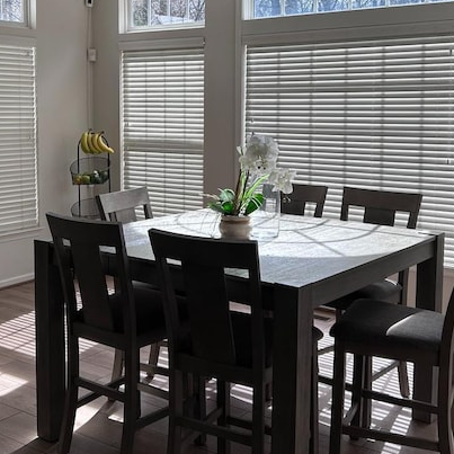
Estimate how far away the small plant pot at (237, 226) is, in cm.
325.4
